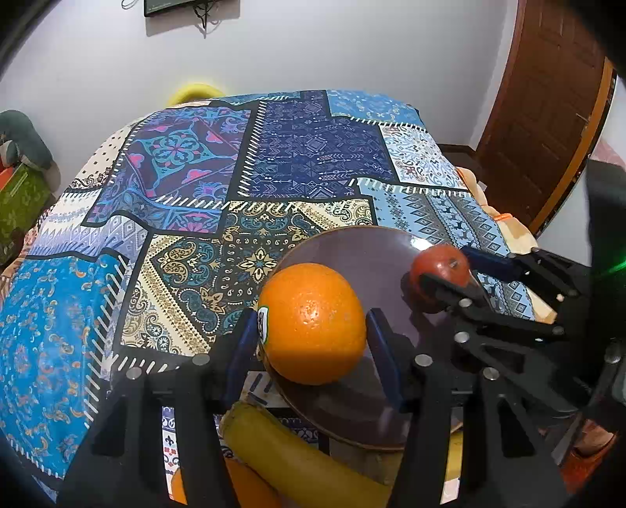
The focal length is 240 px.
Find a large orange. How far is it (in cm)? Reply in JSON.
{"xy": [313, 324], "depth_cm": 9.5}
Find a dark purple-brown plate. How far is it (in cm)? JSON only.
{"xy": [376, 258], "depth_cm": 20.7}
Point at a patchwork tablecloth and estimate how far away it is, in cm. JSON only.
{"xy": [196, 195], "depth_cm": 24.5}
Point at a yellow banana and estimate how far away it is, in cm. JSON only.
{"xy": [297, 457], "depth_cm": 8.8}
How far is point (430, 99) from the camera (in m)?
1.225
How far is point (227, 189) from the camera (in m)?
0.262
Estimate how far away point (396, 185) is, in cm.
29.3
